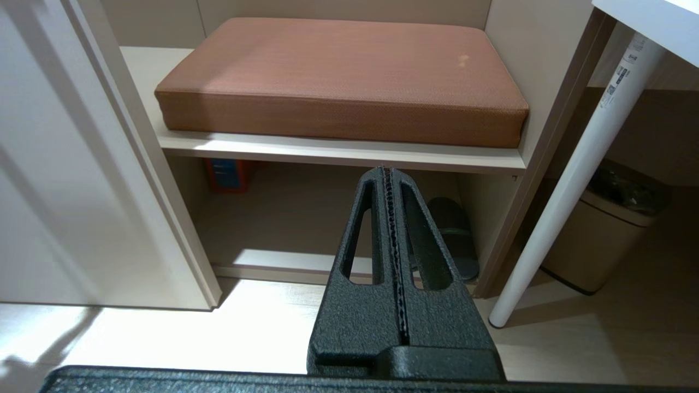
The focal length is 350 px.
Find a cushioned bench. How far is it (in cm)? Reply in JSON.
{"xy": [338, 70], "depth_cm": 69.1}
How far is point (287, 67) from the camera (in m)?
0.699
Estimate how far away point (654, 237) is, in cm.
104.9
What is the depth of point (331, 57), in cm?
73.3
